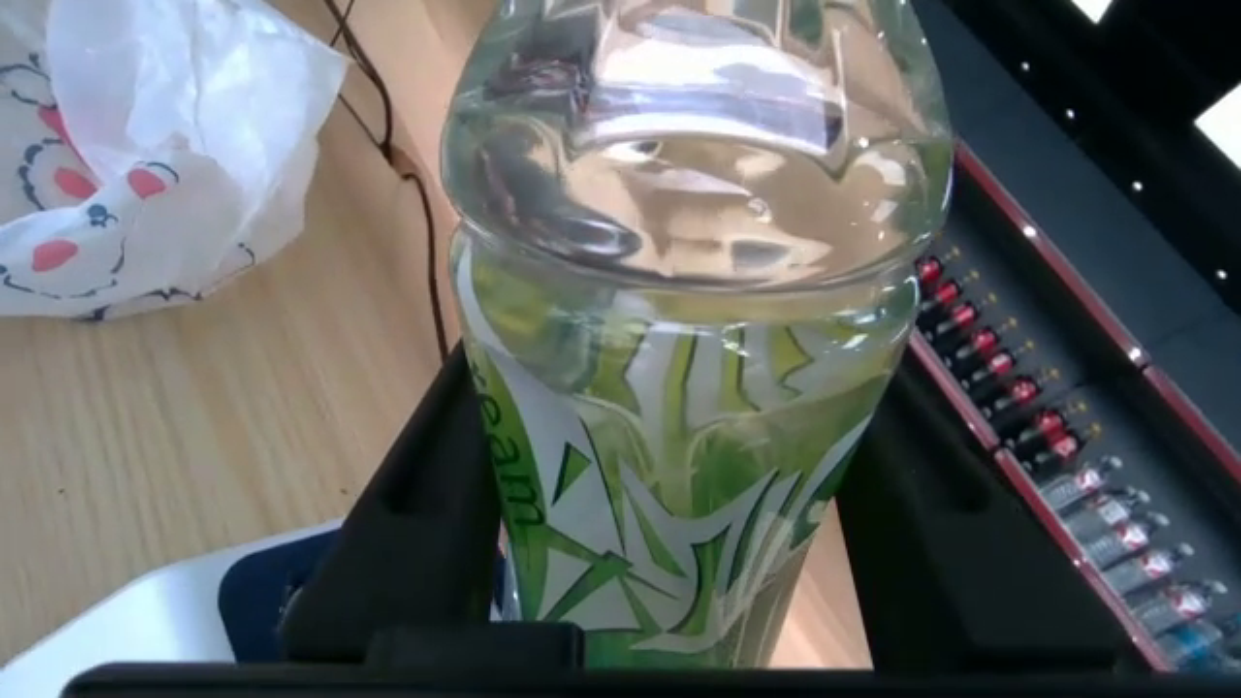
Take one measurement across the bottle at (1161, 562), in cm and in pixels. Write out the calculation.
Physical size ≈ 22.0 cm
Opposite edges: (1110, 584), (1193, 550)
Size in the image = √((1193 - 1110)² + (584 - 550)²) = 90 px
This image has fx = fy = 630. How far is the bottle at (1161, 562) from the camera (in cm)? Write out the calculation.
Depth = focal length · physical size / size in the image = 630 · 22.0 / 90 = 154.0 cm
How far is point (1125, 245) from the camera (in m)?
1.734
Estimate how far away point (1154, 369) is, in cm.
157.2
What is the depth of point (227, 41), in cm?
27.5
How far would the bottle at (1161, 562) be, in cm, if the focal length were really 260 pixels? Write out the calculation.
Depth = focal length · physical size / size in the image = 260 · 22.0 / 90 = 63.6 cm
